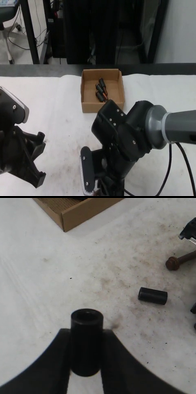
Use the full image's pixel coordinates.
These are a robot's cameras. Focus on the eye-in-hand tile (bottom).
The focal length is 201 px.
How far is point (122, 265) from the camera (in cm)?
30.4
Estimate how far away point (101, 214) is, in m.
0.360
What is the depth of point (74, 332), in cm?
10.4
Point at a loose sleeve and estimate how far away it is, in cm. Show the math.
Pixel: (152, 296)
Edges: (138, 293), (166, 298)
Size in pixels = √((166 - 138)² + (298 - 293)²) = 28 px
Actual size ≈ 3.5 cm
Distance from the camera = focal length · actual size / size in pixels = 201 · 3.5 / 28 = 25.1 cm
